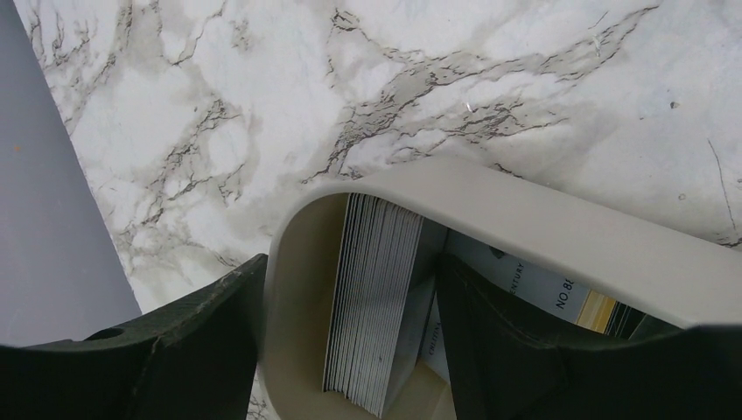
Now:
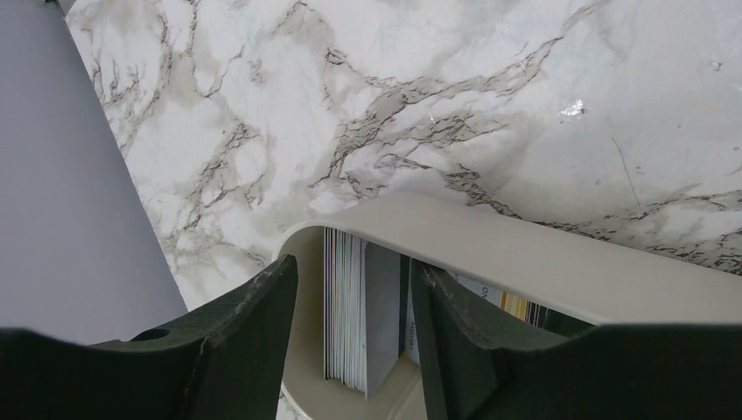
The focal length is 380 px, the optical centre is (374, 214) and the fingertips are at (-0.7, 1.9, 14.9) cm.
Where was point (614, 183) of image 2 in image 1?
[704, 199]
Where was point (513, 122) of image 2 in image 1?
[575, 116]
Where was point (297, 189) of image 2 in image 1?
[286, 184]
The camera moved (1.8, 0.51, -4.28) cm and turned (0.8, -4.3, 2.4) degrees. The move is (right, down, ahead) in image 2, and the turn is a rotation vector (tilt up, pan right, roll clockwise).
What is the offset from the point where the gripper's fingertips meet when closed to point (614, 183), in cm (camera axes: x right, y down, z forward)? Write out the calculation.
In image 1: (704, 199)
Lens distortion: small
Without the rotation = (704, 199) rotated by (-0.8, 4.3, -2.4) degrees = (756, 188)
Disparity in x = 756 - 614 = 142 px
Pixels from centre = 756 - 374 = 382 px
Depth = (focal length * move right - pixels from centre * move ahead) / disparity = (380 * 1.8 - 382 * (-4.28)) / 142 = (684 - (-1634.96)) / 142 = 2318.96 / 142 = 16.3 cm
Right of the camera = (x - centre x) * depth / focal length = (614 - 374) * 16.3 / 380 = 10.3 cm
Down from the camera = (y - centre y) * depth / focal length = (183 - 214) * 16.3 / 380 = -1.3 cm
From the fingertips = (right, down, depth) - fingertips = (10.3, -1.3, 16.3) - (-0.7, 1.9, 14.9) = (11.0, -3.2, 1.4) cm
Would the fingertips close on that exact spot? no
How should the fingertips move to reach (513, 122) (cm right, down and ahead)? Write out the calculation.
In image 1: (575, 116)
Lens distortion: small
Without the rotation = (575, 116) rotated by (-0.8, 4.3, -2.4) degrees = (608, 108)
Disparity in x = 608 - 513 = 95 px
Pixels from centre = 608 - 374 = 234 px
Depth = (focal length * move right - pixels from centre * move ahead) / disparity = (380 * 1.8 - 234 * (-4.28)) / 95 = (684 - (-1001.52)) / 95 = 1685.52 / 95 = 17.7 cm
Right of the camera = (x - centre x) * depth / focal length = (513 - 374) * 17.7 / 380 = 6.5 cm
Down from the camera = (y - centre y) * depth / focal length = (122 - 214) * 17.7 / 380 = -4.3 cm
From the fingertips = (right, down, depth) - fingertips = (6.5, -4.3, 17.7) - (-0.7, 1.9, 14.9) = (7.2, -6.2, 2.8) cm
Would the fingertips close on that exact spot? no
